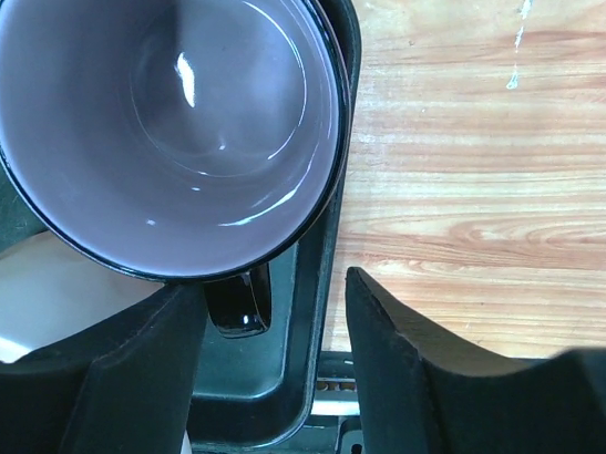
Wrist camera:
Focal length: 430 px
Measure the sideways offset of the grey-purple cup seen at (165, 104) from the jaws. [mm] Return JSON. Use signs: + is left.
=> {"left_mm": 42}
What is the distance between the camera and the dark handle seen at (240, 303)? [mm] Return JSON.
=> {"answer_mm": 142}
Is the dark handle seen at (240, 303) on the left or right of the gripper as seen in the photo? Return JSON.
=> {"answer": "left"}
